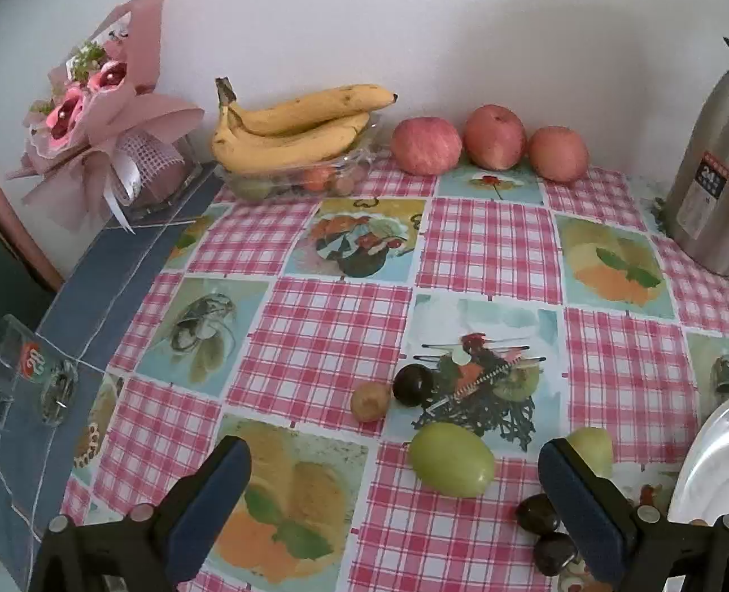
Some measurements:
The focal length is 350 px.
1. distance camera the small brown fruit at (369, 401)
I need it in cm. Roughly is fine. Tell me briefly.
The camera sees the small brown fruit at (369, 401) at a depth of 21cm.
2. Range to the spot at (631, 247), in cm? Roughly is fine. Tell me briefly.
The spot at (631, 247) sits 27cm from the camera.
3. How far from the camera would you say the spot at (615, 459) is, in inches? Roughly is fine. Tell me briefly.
The depth of the spot at (615, 459) is 7in.
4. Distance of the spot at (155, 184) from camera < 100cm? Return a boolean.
true
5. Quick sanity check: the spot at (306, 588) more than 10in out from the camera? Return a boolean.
false
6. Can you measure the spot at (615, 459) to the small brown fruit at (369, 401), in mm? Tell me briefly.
Straight-line distance, the spot at (615, 459) to the small brown fruit at (369, 401): 174mm.
